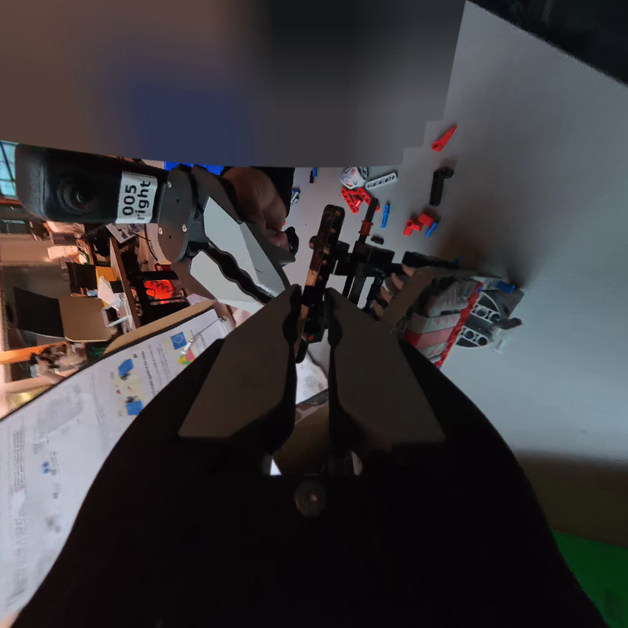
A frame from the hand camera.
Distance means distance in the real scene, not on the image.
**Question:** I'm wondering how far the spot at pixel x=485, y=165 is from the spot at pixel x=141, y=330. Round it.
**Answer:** 23 inches.

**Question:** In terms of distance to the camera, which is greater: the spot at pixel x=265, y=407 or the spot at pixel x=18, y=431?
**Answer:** The spot at pixel x=18, y=431.

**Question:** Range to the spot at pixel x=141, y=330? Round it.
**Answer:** 20 inches.

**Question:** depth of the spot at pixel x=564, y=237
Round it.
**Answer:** 8 inches.

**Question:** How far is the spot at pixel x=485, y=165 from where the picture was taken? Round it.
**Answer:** 9 inches.

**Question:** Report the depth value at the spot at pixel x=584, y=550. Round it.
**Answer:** 8 inches.

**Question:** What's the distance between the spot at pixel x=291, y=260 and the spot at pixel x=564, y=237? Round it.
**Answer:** 8 inches.

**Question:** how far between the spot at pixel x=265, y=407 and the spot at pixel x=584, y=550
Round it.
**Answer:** 11 inches.

